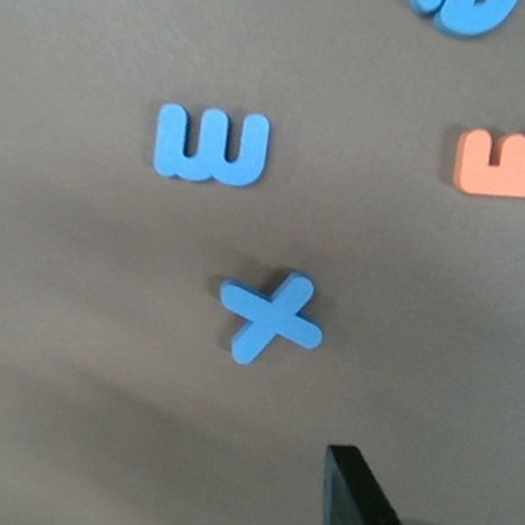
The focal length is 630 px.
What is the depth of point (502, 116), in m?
0.21
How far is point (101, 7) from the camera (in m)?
0.21
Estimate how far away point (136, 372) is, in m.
0.23
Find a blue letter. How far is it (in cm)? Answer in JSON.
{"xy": [209, 163], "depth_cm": 21.1}
